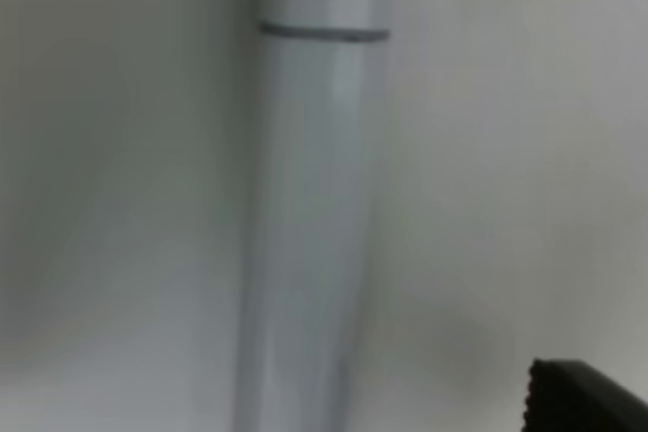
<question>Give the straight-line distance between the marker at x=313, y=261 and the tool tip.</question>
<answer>~0.8 inches</answer>
